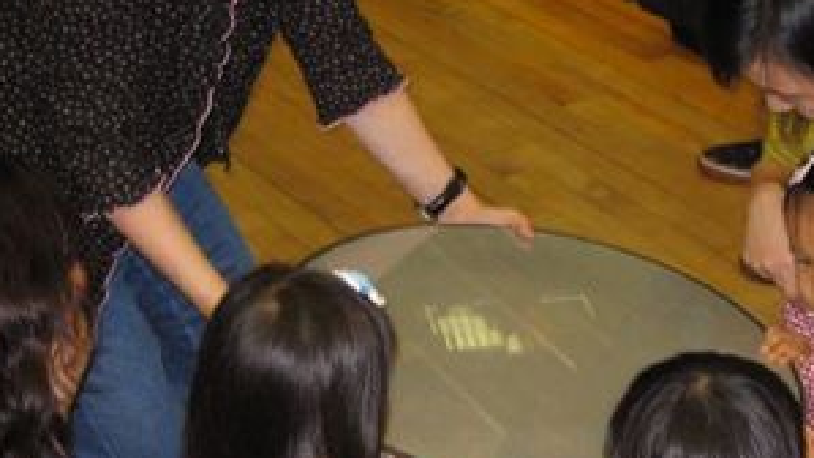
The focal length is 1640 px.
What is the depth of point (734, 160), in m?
3.287
